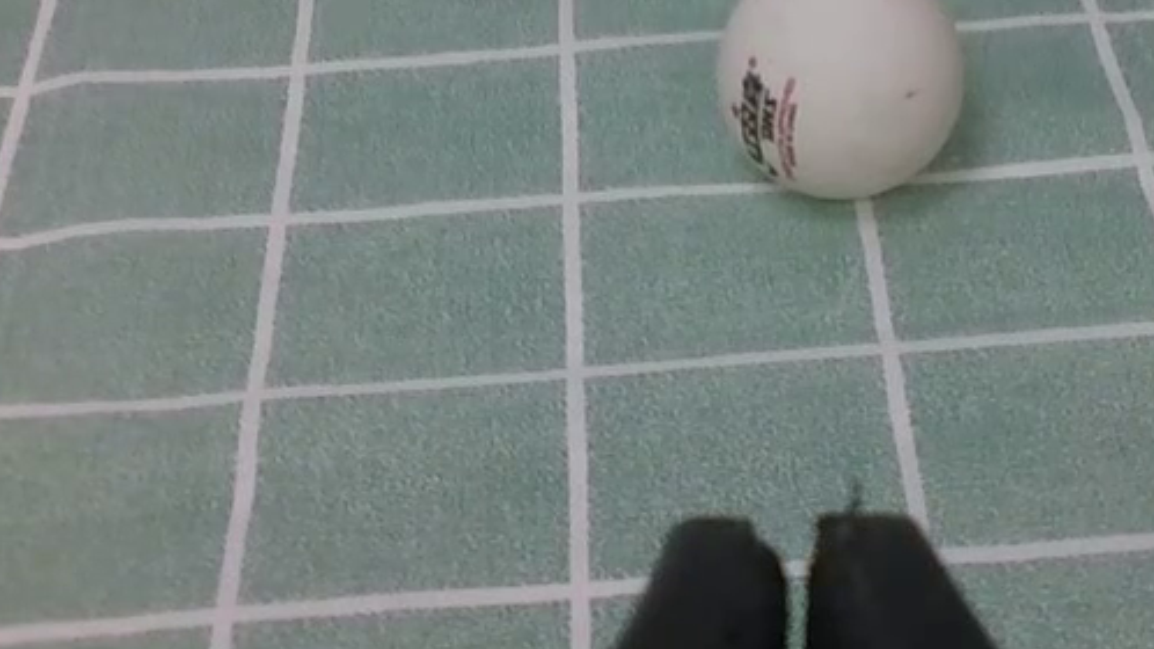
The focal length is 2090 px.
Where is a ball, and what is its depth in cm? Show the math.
Position in the image: (837, 45)
Opposite edges: (717, 74), (962, 74)
Size in the image = 962 - 717 = 245 px
Physical size ~ 3.8 cm
Distance from the camera = focal length * physical size / size in the image = 2090 * 3.8 / 245 = 32.4 cm
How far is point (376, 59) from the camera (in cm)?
36.7
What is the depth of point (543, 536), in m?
0.288
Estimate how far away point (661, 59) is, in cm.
36.7
